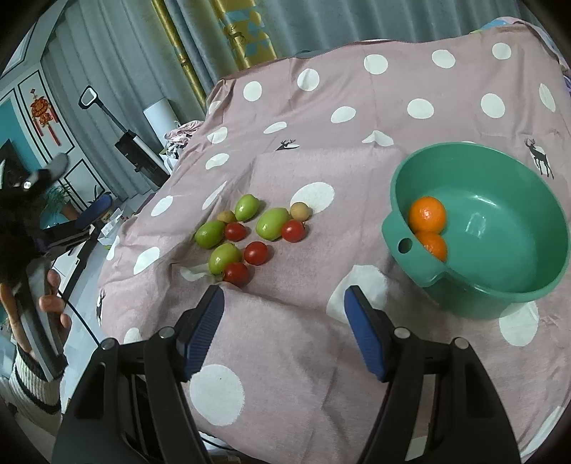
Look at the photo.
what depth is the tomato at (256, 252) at ~26.0 centimetres.
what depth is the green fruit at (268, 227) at ~27.6 centimetres.
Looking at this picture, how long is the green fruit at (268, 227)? ~4.5 centimetres.
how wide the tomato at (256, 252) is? ~2.9 centimetres.
